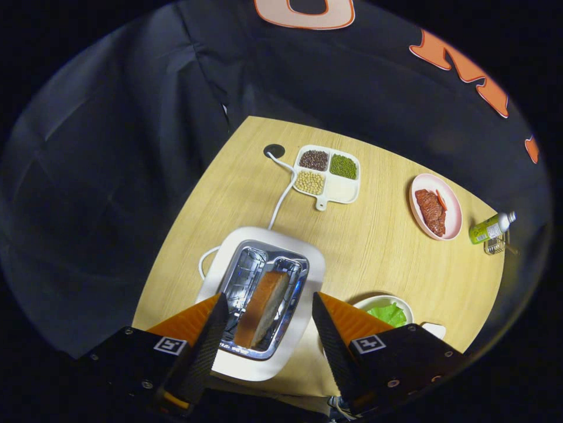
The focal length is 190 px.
Q: Which sits closer to the camera, the pink plate seen at [436, 205] or the white toaster seen at [265, 299], in this frame?
A: The white toaster.
Q: From this vantage point, how far off is the white divided tray seen at [341, 191]? (in mm) Roughly is fine.
A: 413 mm.
Q: How far does the small white bowl seen at [380, 302] lie from the point of view of this shot? (in mm) Roughly is fine.
A: 297 mm.
Q: Depth estimate for the light wooden table seen at [377, 247], please. (in mm) Roughly is fine.
A: 369 mm.
Q: depth from camera for point [153, 120]
(in mm) Roughly is fine.
A: 545 mm.
Q: Please estimate how far the small white bowl seen at [380, 302] lies from the white toaster seen at [265, 299]. (in mm) Roughly is fine.
A: 285 mm.
Q: Can you estimate how far point [205, 200] is from the pink plate seen at [436, 205]? (in mm) Roughly is fine.
A: 575 mm.
